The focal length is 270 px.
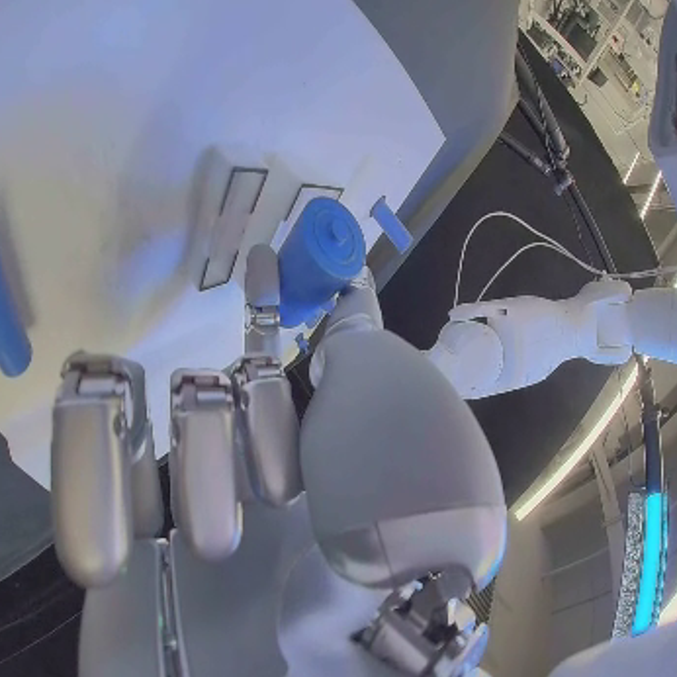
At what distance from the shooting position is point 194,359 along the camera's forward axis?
179 millimetres

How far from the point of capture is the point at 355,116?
12.9 centimetres

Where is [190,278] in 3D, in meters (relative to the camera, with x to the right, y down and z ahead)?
(-0.074, -0.024, 0.117)

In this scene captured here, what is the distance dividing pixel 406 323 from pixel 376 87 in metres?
0.717

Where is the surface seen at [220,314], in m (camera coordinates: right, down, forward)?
(-0.081, -0.014, 0.168)

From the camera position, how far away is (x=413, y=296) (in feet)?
2.551

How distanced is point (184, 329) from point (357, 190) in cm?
14.8

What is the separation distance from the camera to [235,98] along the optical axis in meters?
0.073

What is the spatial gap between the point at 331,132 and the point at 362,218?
11.6cm

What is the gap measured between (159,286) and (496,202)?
2.503 feet

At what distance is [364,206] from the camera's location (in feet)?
0.730

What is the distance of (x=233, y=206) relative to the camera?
0.094 m

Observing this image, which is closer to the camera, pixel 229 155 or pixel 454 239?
pixel 229 155

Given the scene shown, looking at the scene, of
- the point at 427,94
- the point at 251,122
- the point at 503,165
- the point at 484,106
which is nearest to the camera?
the point at 251,122

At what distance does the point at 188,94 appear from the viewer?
5.9 cm

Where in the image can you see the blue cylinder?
(315, 263)

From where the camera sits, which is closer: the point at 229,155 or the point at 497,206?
the point at 229,155

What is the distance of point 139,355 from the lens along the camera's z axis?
0.123 meters
